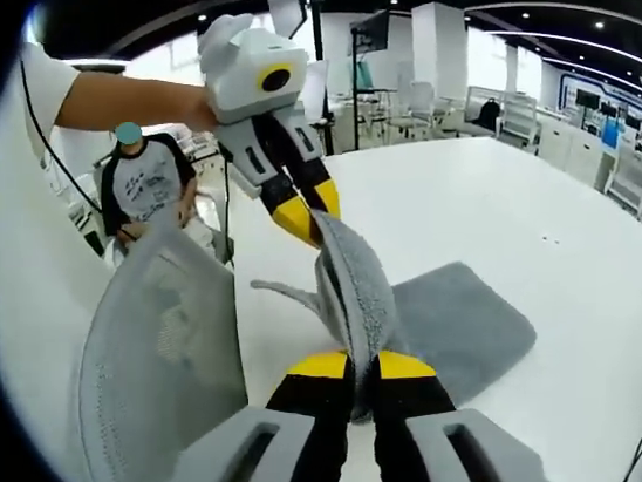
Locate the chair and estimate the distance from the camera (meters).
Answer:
(155, 355), 0.211 meters

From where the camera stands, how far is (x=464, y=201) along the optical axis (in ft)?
1.71

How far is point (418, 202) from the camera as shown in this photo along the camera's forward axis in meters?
0.54

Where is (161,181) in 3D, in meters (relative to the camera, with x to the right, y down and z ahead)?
(-0.703, -0.252, 0.890)

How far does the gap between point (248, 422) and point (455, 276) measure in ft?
1.23

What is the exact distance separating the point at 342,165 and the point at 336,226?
2.162ft

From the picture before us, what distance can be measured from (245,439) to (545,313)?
410mm

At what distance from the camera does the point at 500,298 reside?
0.961 feet

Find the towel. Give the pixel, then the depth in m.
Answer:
(459,325), 0.279 m

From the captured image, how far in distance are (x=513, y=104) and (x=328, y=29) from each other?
366.1cm

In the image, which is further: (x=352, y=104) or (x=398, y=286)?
(x=352, y=104)

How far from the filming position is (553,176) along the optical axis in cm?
58.6

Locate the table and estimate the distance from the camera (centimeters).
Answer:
(552, 260), 31.6 centimeters

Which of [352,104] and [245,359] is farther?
[352,104]

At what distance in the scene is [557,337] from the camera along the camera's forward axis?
20.9 cm

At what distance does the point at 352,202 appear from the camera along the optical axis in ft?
1.89

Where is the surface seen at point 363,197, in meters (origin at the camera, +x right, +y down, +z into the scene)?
(0.102, -0.105, 0.588)

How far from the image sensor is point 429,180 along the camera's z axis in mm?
624

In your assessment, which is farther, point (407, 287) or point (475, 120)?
point (475, 120)

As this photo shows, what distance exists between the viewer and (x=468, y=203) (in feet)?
1.67
